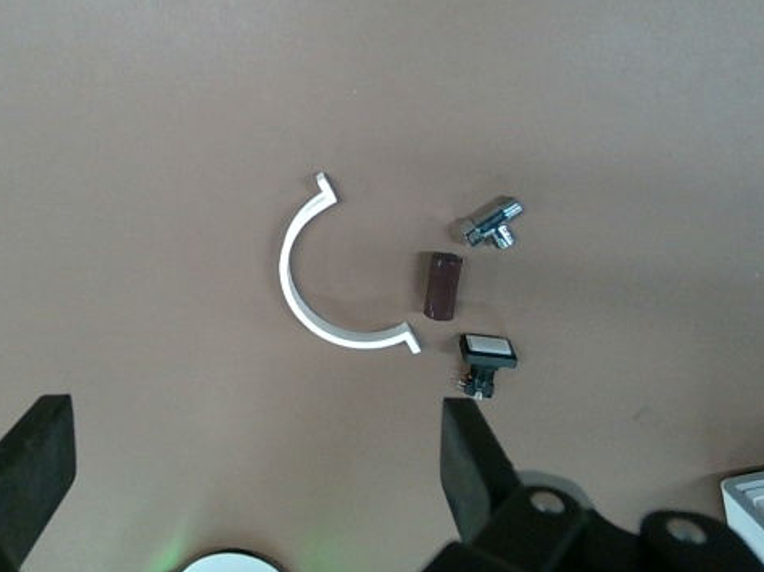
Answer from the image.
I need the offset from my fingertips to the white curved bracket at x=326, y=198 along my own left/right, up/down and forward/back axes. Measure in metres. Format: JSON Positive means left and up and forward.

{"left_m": -0.037, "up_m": 0.023, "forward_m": 0.425}

